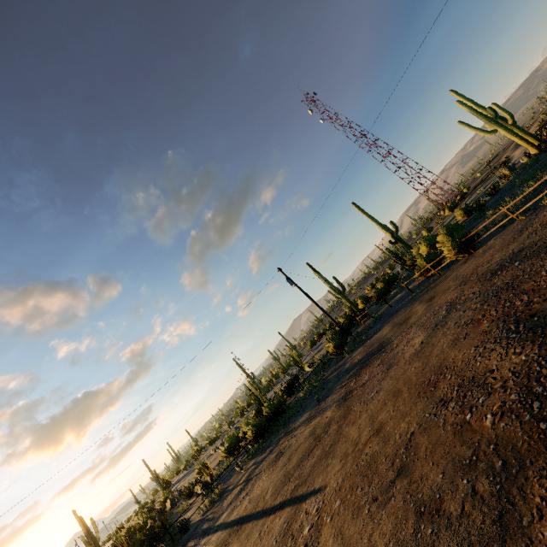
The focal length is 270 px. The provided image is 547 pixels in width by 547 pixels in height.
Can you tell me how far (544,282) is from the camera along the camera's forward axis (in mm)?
5707

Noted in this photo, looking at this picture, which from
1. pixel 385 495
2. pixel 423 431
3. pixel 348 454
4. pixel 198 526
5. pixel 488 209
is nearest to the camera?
pixel 385 495

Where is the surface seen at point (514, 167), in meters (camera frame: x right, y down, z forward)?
(24.22, -10.63, 27.53)

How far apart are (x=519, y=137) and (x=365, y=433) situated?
2906cm

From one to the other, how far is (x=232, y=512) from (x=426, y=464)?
1022 centimetres

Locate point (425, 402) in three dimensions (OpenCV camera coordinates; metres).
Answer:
(3.20, 2.73, 5.77)

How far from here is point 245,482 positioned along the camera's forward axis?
1316 cm

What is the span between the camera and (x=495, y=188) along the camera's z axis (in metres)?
24.8

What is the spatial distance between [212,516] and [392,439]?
39.9 ft

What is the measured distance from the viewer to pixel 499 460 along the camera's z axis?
3344mm

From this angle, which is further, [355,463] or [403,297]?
[403,297]

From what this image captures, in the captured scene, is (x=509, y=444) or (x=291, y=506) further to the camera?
(x=291, y=506)

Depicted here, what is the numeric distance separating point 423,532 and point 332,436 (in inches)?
229

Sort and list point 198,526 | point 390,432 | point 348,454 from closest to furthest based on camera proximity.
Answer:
point 390,432 < point 348,454 < point 198,526

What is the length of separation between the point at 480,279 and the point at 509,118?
2559 centimetres

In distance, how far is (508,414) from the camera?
3752 millimetres

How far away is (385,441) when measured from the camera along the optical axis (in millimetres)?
5828

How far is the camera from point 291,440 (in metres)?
12.8

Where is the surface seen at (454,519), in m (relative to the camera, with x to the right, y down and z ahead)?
(2.11, 2.87, 3.20)

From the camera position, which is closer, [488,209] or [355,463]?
[355,463]

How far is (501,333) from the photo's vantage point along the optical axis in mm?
5406

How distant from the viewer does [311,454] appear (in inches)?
359

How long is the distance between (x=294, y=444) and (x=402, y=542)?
29.9ft
